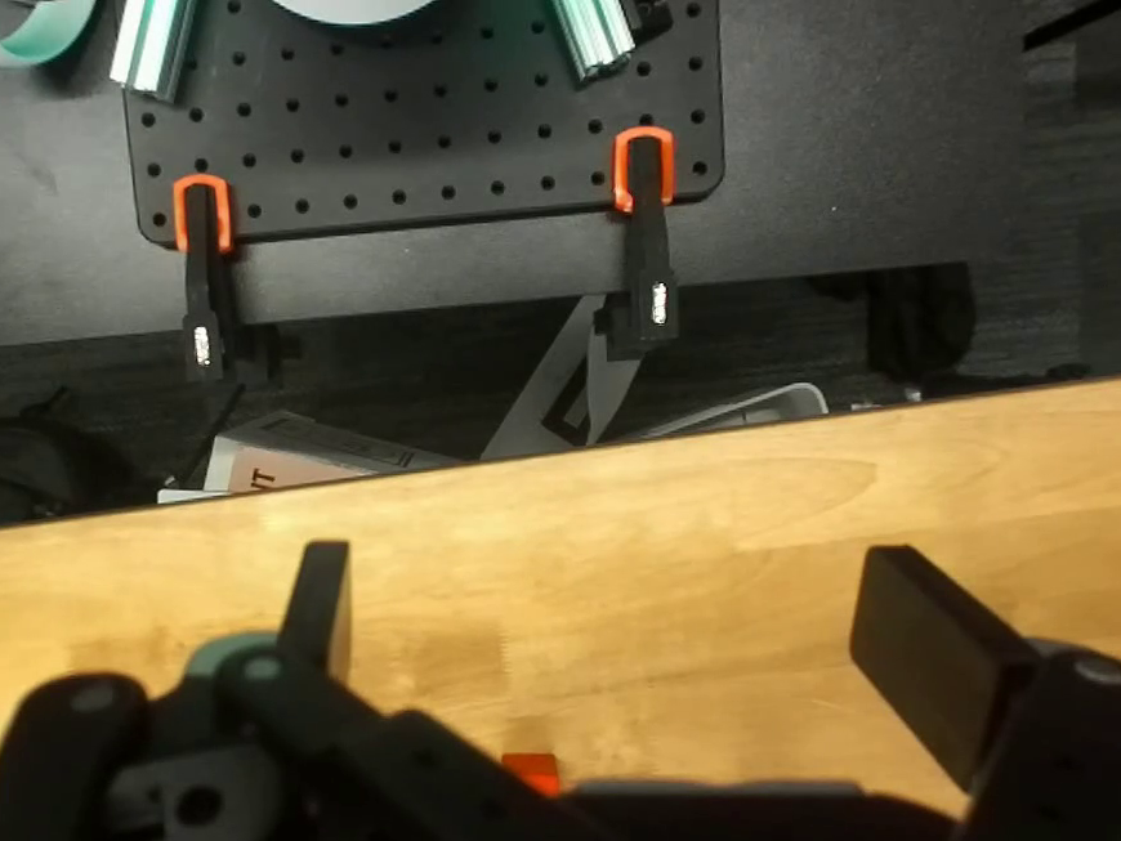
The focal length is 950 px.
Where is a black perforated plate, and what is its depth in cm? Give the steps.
Pixel: (366, 130)
Endpoints: (127, 126), (719, 93)
Span in pixels = sqrt((719 - 127)**2 + (126 - 93)**2) = 593 px
Real span ~ 31.6 cm
Distance = focal length * real span / span in pixels = 950 * 31.6 / 593 = 50.6 cm
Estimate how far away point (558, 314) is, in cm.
132.3
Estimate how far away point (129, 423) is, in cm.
138.4
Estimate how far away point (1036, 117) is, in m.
1.263
